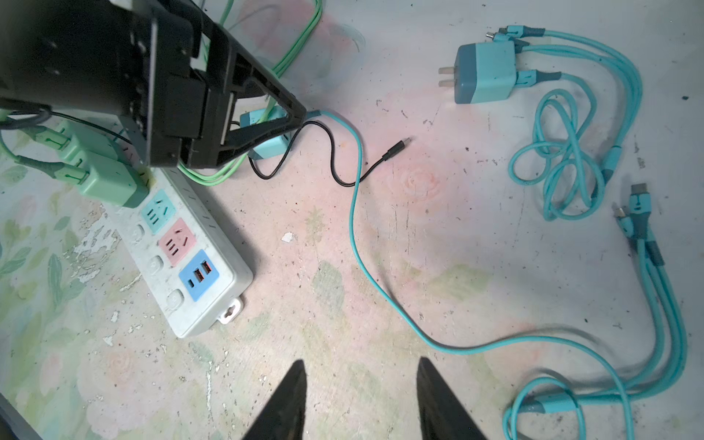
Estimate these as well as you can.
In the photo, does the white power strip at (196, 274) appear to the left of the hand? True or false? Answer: True
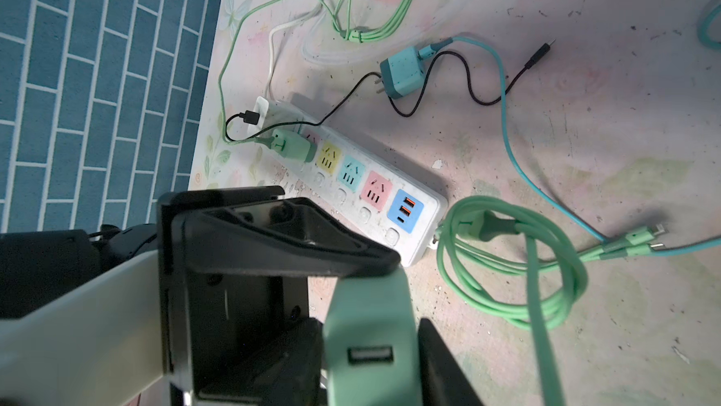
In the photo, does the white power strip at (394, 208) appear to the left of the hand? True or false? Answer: False
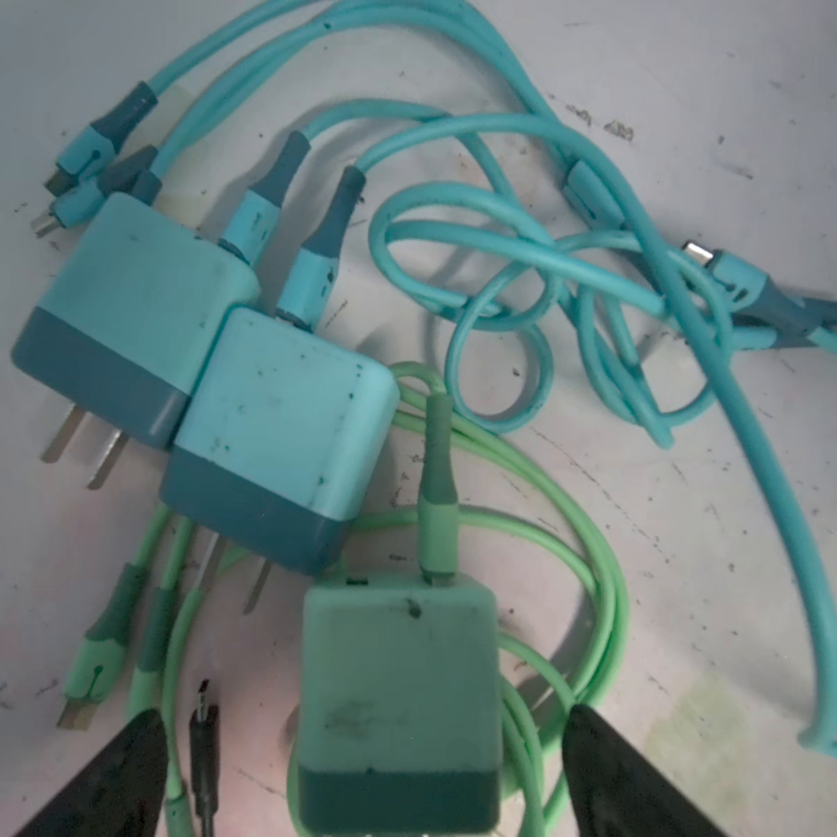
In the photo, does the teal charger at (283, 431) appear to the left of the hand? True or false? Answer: True
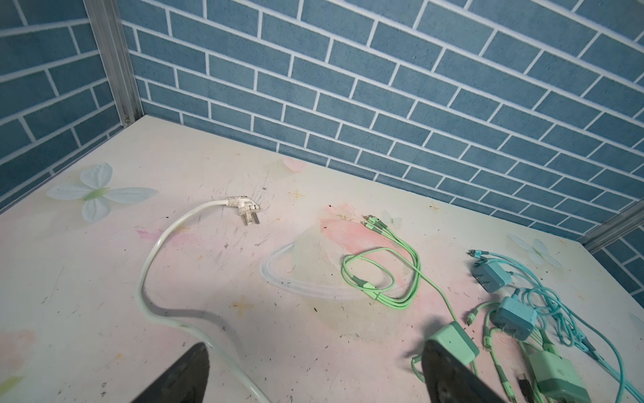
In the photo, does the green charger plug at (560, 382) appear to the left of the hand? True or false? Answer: False
